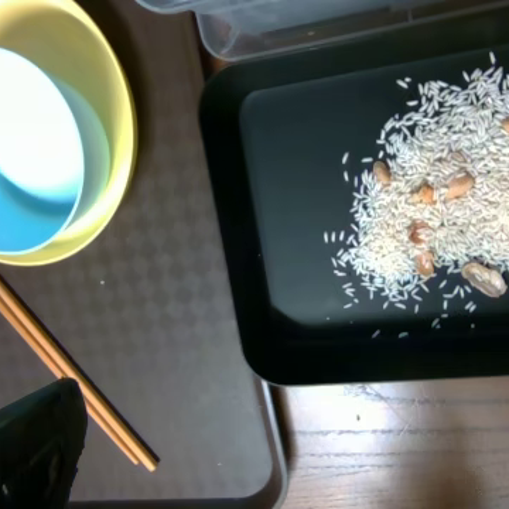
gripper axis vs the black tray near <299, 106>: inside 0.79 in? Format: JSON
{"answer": false}
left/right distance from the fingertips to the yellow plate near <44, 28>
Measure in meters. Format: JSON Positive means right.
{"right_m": -0.169}
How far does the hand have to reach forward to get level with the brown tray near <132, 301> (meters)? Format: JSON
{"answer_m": 0.210}
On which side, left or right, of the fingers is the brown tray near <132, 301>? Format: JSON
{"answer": "left"}
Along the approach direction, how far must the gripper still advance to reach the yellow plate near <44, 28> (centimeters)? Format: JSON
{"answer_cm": 25.2}
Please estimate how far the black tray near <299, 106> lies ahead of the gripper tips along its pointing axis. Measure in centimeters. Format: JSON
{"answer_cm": 21.6}
